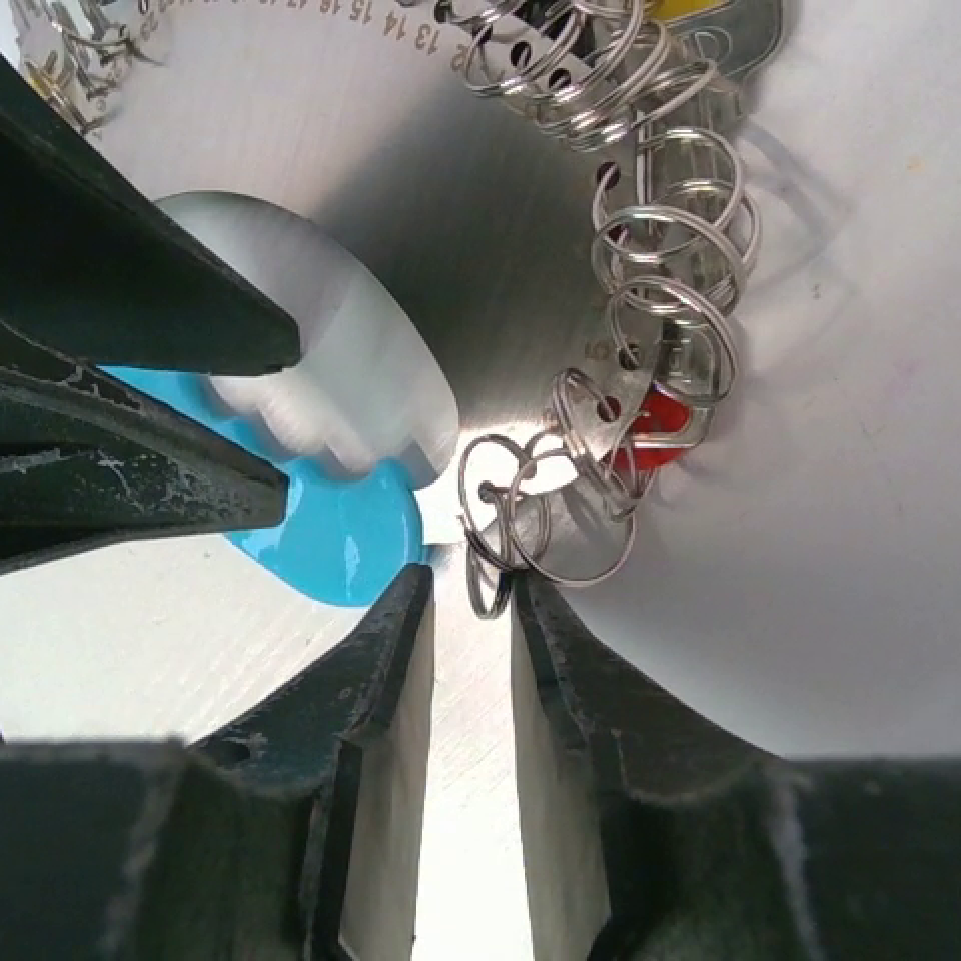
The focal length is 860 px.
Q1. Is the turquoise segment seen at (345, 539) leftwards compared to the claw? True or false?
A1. True

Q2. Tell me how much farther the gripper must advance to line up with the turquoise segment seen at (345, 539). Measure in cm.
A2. 2.3 centimeters

